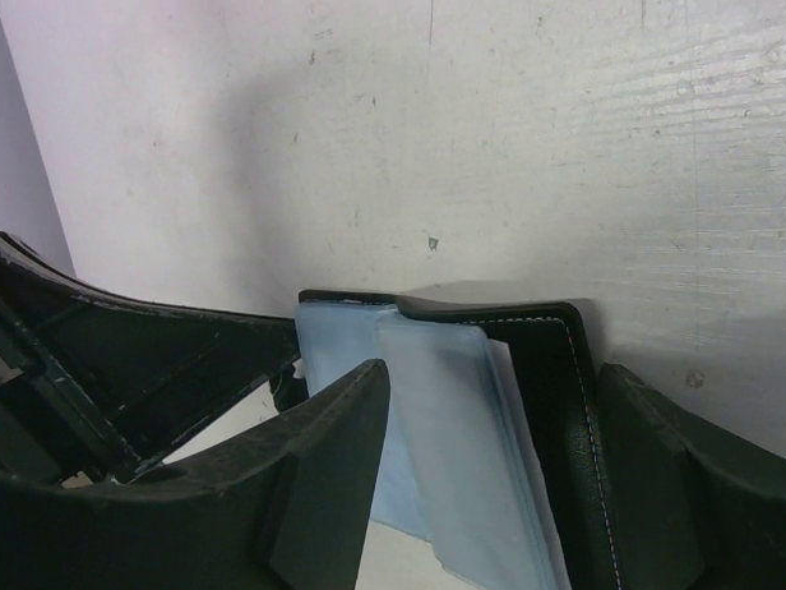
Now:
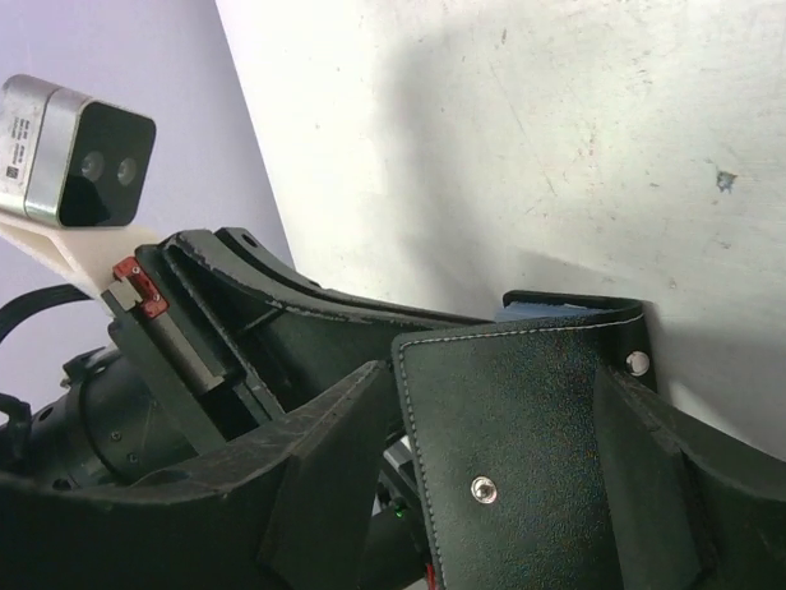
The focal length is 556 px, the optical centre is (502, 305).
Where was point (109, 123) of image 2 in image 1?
moved
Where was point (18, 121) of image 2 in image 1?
out of view
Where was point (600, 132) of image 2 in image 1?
[361, 210]
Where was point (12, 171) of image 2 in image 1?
out of view
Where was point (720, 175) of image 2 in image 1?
[430, 240]
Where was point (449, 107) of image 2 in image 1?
[255, 185]
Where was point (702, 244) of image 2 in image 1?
[425, 285]
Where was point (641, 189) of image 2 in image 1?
[388, 249]
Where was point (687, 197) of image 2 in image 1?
[414, 254]
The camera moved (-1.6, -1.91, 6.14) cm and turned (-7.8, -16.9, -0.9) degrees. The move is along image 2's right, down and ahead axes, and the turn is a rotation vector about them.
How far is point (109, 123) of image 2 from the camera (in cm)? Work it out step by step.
Same point in image 1: it moved, so can't triangulate
Estimated depth: about 18.0 cm
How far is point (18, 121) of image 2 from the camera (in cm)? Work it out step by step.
Same point in image 1: out of view, so can't triangulate
Estimated depth: about 16.6 cm
